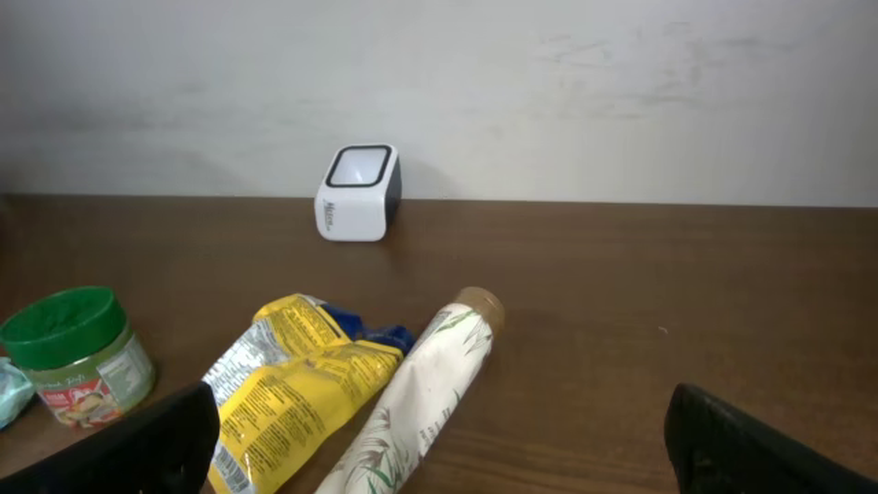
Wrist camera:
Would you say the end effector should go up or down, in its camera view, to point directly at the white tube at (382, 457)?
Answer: Down
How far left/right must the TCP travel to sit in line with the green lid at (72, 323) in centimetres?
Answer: Left 25.0 cm
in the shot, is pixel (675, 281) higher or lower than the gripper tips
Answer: Higher
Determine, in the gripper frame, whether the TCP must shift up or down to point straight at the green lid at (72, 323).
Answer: Down
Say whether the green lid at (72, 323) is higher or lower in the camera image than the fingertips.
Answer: Higher
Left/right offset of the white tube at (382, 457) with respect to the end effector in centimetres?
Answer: Left 2.7 cm
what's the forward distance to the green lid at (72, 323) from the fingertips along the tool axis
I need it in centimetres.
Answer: 17.9 cm
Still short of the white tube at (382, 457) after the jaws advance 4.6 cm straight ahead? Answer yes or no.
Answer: Yes
